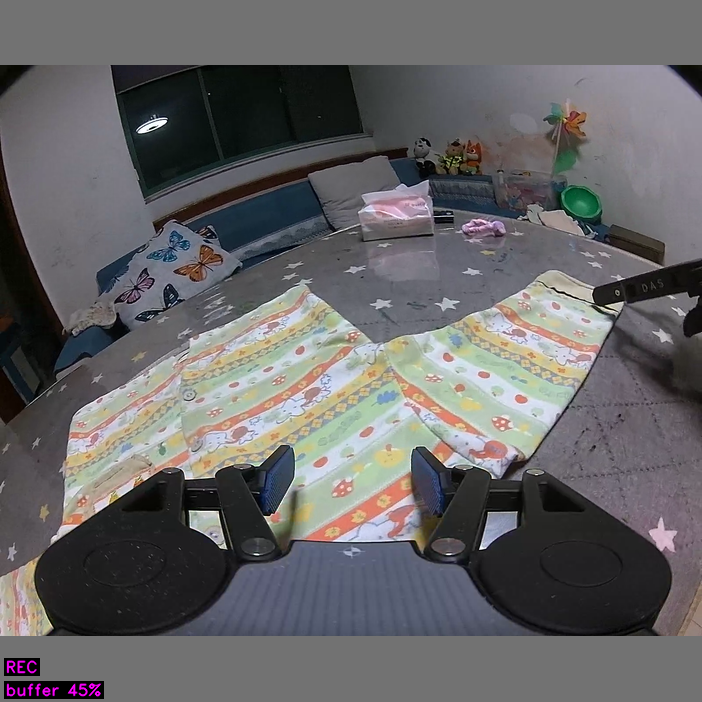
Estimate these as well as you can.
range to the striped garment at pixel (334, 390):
246 mm
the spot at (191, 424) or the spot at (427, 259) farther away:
the spot at (427, 259)
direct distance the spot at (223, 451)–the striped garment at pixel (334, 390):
94 mm
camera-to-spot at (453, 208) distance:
1840 mm
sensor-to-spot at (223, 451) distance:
219 mm
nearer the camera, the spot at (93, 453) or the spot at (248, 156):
the spot at (93, 453)
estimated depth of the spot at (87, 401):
333 mm
